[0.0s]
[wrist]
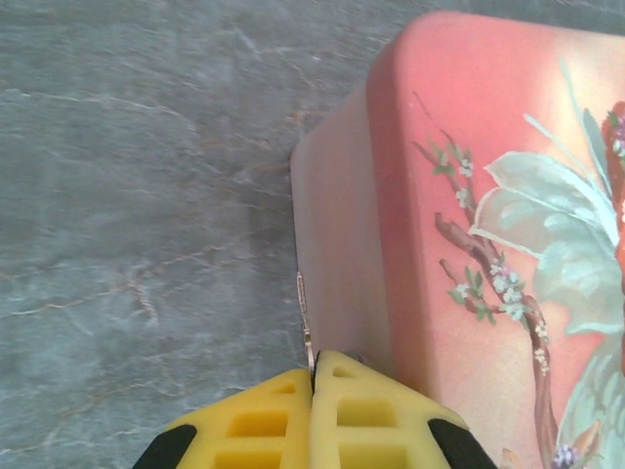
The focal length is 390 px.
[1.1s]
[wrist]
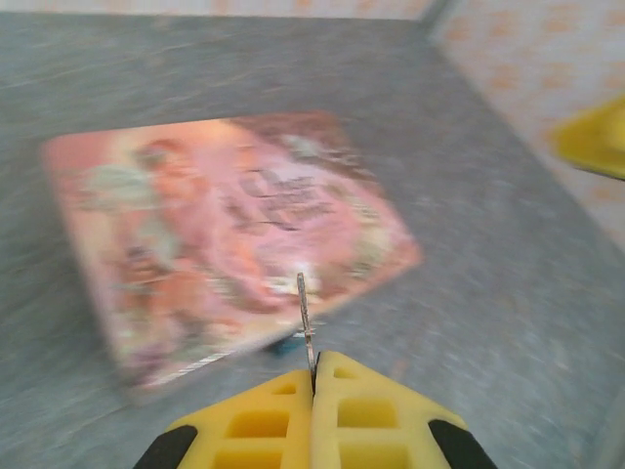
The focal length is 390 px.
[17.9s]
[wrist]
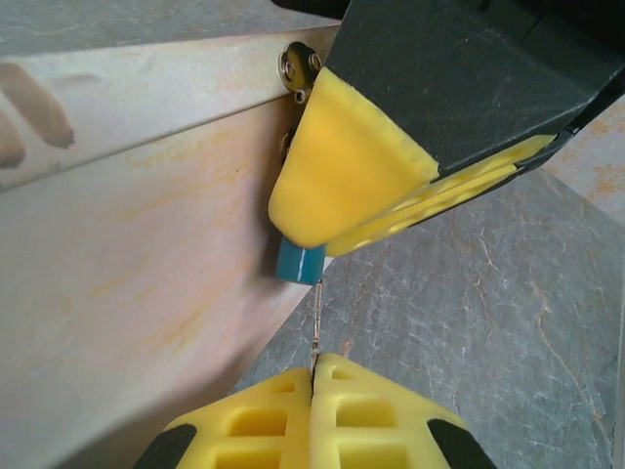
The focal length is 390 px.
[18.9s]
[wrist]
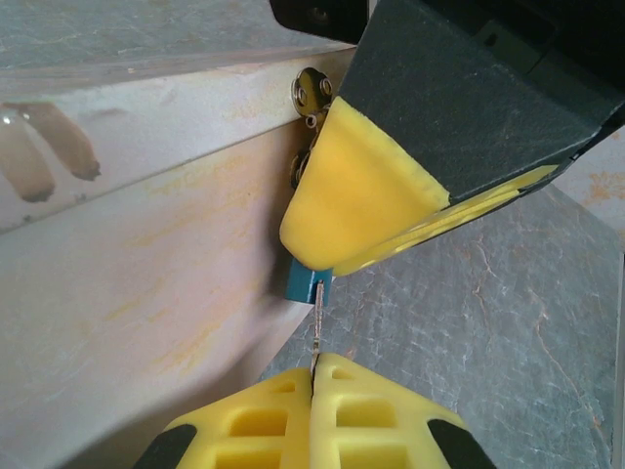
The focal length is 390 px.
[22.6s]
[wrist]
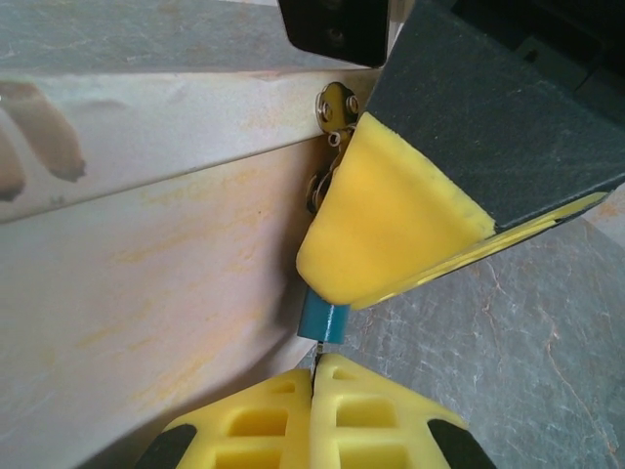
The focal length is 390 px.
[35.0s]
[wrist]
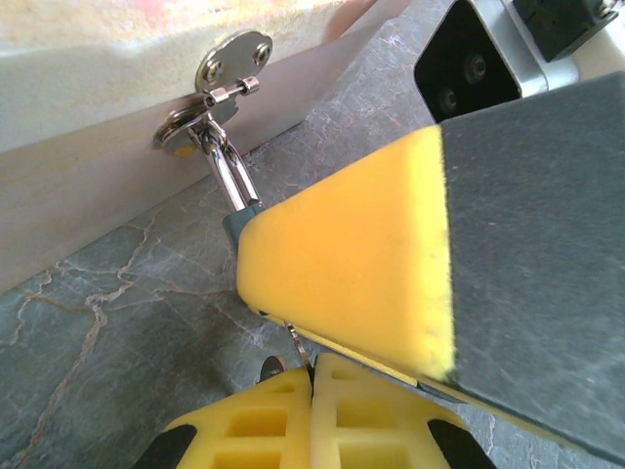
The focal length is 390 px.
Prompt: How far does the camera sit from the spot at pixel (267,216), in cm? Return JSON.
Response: {"estimate_cm": 7}

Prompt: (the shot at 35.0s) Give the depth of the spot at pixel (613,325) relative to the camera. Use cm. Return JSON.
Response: {"estimate_cm": 4}

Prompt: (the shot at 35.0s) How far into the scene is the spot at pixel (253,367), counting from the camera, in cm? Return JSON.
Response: {"estimate_cm": 13}

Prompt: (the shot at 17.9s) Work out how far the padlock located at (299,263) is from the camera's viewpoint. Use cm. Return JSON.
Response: {"estimate_cm": 10}

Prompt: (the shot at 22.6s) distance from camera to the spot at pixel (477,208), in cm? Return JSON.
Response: {"estimate_cm": 7}

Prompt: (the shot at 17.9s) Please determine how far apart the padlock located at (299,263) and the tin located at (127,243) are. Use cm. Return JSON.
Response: {"estimate_cm": 4}

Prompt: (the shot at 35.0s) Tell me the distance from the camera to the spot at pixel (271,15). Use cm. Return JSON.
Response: {"estimate_cm": 8}

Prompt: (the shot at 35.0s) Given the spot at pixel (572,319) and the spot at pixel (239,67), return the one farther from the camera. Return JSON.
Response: {"estimate": "spot at pixel (239,67)"}

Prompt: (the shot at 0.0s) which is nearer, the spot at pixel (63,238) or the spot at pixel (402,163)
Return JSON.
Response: {"estimate": "spot at pixel (402,163)"}

